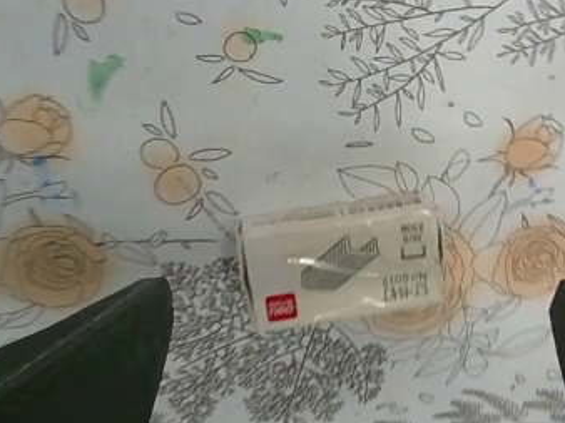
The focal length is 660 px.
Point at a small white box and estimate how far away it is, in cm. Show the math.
Location: (365, 256)
Endpoints: (241, 276), (441, 246)
Size in pixels = sqrt((441 - 241)^2 + (276 - 246)^2) = 202 px
Real size ≈ 5.6 cm
Depth = focal length * real size / size in pixels = 660 * 5.6 / 202 = 18.3 cm
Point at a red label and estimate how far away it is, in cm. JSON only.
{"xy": [283, 306], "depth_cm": 18.3}
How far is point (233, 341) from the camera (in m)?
0.204
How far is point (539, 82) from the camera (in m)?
0.192
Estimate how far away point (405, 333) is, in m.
0.216
